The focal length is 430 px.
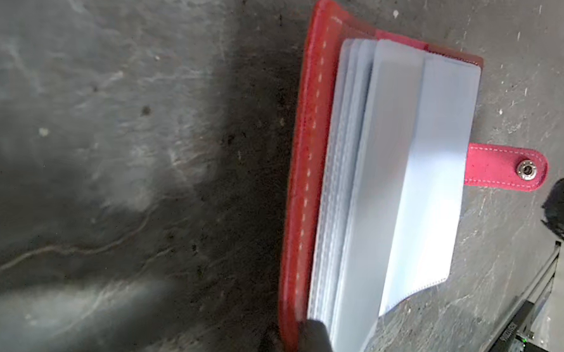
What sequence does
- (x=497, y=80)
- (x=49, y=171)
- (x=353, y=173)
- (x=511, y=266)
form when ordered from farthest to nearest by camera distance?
(x=511, y=266)
(x=497, y=80)
(x=353, y=173)
(x=49, y=171)

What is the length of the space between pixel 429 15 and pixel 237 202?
11.1cm

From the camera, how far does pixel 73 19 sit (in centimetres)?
6.9

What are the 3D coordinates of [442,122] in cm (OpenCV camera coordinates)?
(6.4, -2.1, 16.6)

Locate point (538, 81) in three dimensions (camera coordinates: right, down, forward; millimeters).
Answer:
(206, -72, 328)

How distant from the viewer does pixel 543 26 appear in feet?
1.00

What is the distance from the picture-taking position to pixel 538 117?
1.188ft

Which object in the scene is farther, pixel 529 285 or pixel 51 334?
pixel 529 285

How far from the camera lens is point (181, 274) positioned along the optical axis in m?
0.10

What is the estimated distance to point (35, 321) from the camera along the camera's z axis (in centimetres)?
8.0

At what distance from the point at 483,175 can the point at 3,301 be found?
8.12 inches

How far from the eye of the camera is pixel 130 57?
3.07 inches

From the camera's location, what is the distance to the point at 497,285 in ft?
1.23

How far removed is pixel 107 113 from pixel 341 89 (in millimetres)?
47

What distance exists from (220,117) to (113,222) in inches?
1.20

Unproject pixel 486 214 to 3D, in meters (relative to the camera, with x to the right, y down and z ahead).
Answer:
(0.142, 0.022, 0.296)

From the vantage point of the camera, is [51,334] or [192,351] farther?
[192,351]

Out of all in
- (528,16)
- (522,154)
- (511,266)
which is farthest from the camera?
(511,266)

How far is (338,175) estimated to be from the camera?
0.09 m

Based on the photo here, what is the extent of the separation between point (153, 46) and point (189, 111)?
1.5 centimetres

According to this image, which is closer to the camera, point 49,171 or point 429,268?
point 49,171

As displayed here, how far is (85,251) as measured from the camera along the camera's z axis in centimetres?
8.3

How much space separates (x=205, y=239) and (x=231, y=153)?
2.0 centimetres
